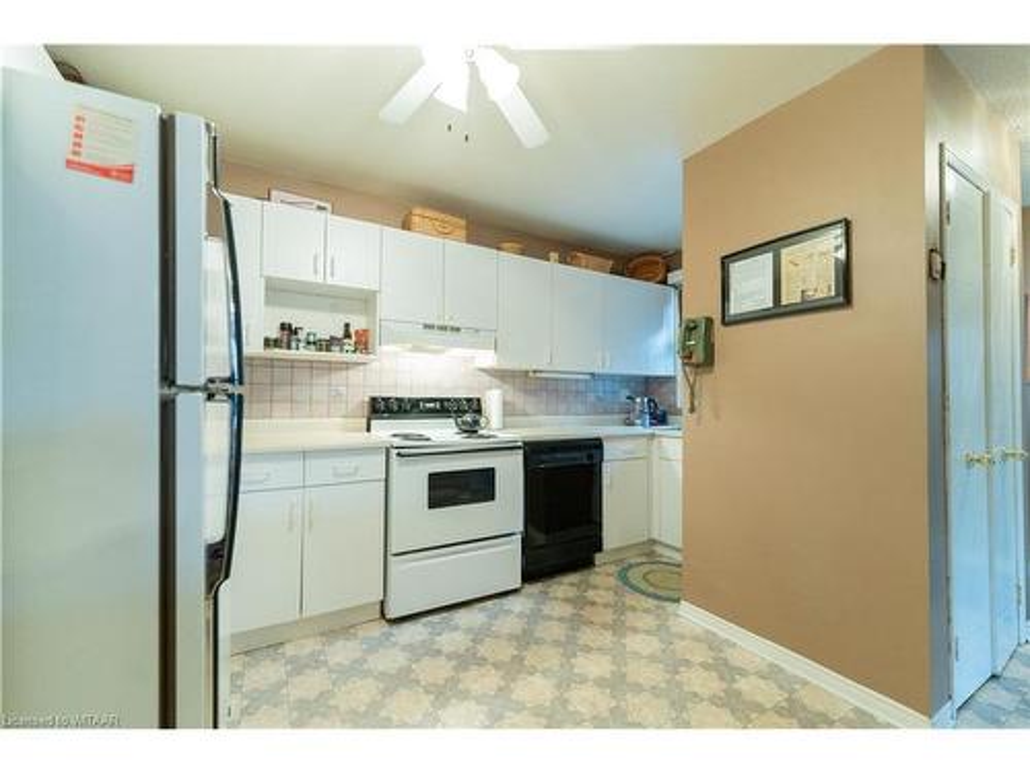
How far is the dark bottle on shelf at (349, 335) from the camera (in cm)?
277.5
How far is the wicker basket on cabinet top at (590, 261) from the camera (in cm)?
368.2
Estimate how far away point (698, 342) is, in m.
2.270
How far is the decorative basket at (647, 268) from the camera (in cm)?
402.7
